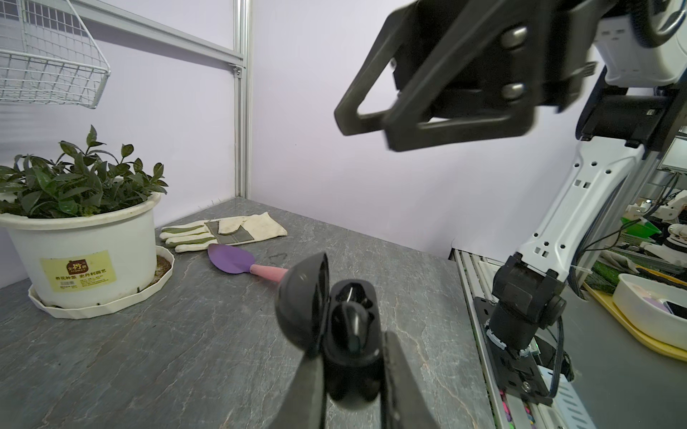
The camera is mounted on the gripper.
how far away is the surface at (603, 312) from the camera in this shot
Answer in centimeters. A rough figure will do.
55 centimeters or so.
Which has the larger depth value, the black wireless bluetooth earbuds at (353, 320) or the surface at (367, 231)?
The surface at (367, 231) is further.
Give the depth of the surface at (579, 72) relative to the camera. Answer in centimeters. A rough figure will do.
Depth: 11 centimeters.
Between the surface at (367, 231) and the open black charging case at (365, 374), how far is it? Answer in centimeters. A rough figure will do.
Roughly 72 centimeters.
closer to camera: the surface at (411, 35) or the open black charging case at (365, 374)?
The open black charging case at (365, 374).
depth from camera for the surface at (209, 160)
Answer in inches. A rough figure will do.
Roughly 28 inches from the viewpoint.
